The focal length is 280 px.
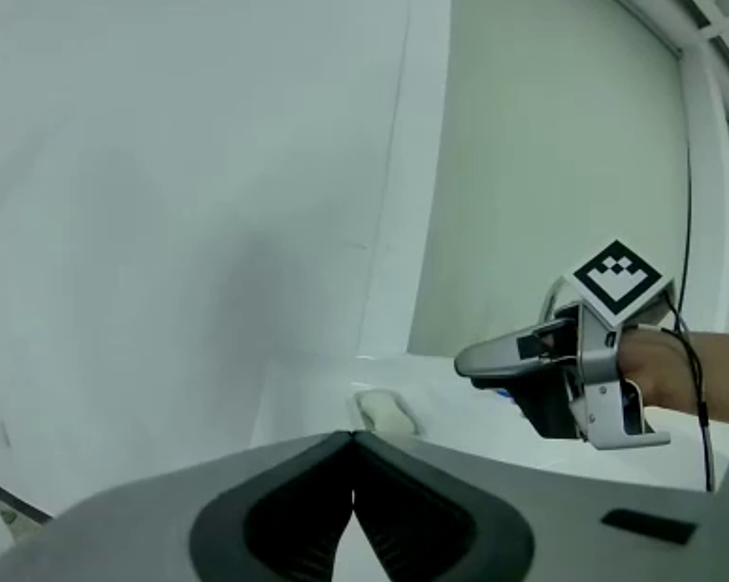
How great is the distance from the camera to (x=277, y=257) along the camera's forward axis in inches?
18.83

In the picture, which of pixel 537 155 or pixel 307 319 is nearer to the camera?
pixel 307 319

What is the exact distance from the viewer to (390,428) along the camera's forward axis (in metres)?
0.33

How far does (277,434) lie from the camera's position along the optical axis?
297 millimetres

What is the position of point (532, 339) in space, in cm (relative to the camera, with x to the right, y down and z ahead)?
(13.9, 4.0, 21.7)

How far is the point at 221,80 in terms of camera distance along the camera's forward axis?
428 mm

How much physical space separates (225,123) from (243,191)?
138 mm

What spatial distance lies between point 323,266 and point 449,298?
13.26 inches

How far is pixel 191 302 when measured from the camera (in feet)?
1.51

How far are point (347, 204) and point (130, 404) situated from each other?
1.928 feet

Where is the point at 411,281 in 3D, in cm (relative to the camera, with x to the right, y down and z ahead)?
(8.7, -1.8, 52.3)

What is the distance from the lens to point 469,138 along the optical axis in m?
0.65

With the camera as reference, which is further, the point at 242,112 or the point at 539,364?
the point at 242,112

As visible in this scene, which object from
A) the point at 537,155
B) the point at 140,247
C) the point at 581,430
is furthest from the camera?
the point at 537,155

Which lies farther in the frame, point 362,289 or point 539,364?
point 362,289

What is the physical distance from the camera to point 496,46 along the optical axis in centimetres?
64.6

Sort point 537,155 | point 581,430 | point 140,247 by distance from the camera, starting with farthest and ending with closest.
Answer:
point 537,155 → point 140,247 → point 581,430

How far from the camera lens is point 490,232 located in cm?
68.2

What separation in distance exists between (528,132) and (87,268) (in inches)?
43.62

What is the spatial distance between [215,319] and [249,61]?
0.50 metres

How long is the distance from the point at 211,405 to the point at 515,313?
75.5 cm

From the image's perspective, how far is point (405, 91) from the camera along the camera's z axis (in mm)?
486

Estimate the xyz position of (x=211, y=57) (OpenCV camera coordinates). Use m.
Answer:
(-0.290, -0.458, 0.419)
